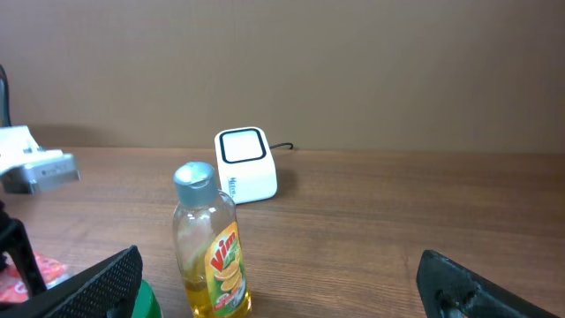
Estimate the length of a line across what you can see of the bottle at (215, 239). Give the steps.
Real span ~ 5.2 cm
Edge pixels: (175, 246), (238, 236)
Span in pixels = sqrt((238 - 175)**2 + (246 - 236)**2) = 64 px
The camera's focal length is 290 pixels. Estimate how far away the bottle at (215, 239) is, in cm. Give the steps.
Depth = focal length * real span / span in pixels = 290 * 5.2 / 64 = 23.6 cm
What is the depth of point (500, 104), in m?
0.525
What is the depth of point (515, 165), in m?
0.514
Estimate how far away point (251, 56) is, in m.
0.573
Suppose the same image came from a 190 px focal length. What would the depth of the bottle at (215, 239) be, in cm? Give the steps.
Depth = focal length * real span / span in pixels = 190 * 5.2 / 64 = 15.4 cm
